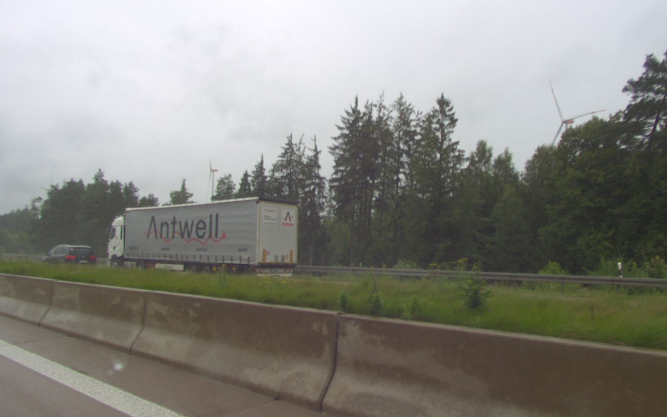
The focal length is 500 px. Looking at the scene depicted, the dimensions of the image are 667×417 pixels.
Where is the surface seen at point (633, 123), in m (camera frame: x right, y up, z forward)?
(26.59, 7.30, 44.94)

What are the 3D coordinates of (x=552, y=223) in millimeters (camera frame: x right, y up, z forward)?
(26020, -1729, 59653)

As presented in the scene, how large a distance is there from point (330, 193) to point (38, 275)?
15.0 metres

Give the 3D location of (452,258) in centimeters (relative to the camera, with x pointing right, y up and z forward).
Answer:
(1289, -532, 5416)

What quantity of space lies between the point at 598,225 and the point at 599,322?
49.8 metres

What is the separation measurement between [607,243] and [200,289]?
149 ft

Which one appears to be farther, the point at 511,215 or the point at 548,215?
the point at 548,215

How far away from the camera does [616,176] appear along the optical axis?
149ft

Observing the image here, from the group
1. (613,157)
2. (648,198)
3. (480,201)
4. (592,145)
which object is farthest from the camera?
(480,201)

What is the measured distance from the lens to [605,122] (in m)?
47.4

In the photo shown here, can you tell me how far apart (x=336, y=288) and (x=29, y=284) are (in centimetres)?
723

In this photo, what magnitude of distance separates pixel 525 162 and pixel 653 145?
23114mm

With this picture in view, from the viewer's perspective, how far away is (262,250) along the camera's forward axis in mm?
22796

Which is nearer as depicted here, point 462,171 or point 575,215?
point 575,215

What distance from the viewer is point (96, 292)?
25.7 feet

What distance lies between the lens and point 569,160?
172ft

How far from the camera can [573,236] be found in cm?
5046

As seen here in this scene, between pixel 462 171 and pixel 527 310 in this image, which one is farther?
pixel 462 171

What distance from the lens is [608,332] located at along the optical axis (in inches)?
128

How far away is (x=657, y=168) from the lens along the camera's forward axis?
42380mm

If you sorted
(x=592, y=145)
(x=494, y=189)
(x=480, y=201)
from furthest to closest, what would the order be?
(x=494, y=189)
(x=480, y=201)
(x=592, y=145)

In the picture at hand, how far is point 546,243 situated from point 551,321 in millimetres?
51073

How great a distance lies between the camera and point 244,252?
80.9 feet
